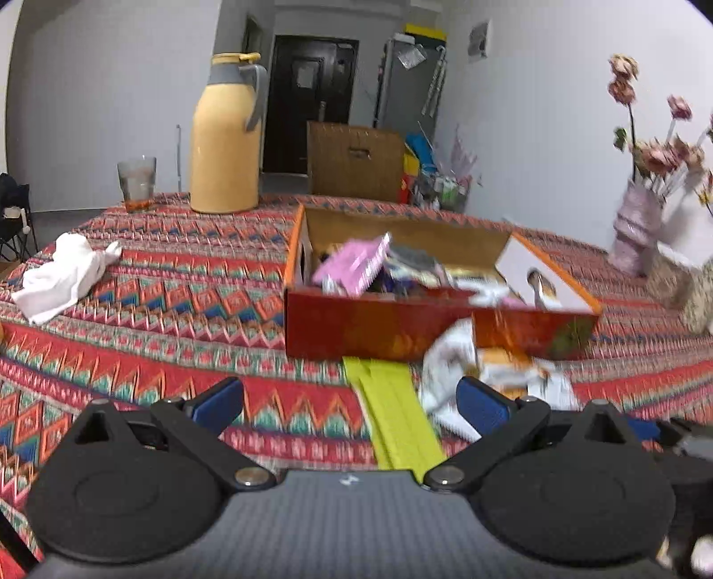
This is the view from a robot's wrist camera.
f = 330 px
### In this picture, how far from the camera is the spot at (217, 40)? Tell me briefly.
199.7 cm.

### whether the spot at (579, 187) is farther from the viewer than the spot at (406, 466)
Yes or no?
Yes.

### How far would I have to move to get from the spot at (329, 68) to the spot at (500, 99) in a straight line? Tell me briefly.
Straight line: 336.5 cm.

### What's the depth to the spot at (329, 68)? Tell me briefly.
Roughly 395.6 cm.

### Quick check: how far is the spot at (283, 409) from the spot at (406, 466)? Tell me briefly.
Around 10.1 cm, point to point.

### i need the depth for the spot at (380, 396)
Tell me briefly.
23.5 cm.

